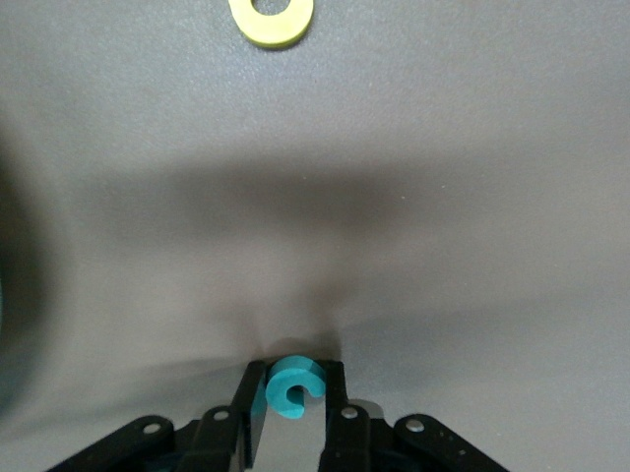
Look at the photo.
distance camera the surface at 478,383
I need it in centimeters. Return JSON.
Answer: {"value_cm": 16.3}
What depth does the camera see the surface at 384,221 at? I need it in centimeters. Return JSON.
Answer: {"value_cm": 13.9}
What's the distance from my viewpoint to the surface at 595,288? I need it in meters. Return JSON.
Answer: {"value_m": 0.152}
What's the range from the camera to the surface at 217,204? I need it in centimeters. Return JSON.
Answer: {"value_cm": 13.4}
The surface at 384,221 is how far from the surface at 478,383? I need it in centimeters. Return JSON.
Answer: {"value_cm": 8.5}
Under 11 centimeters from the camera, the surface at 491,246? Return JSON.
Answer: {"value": false}
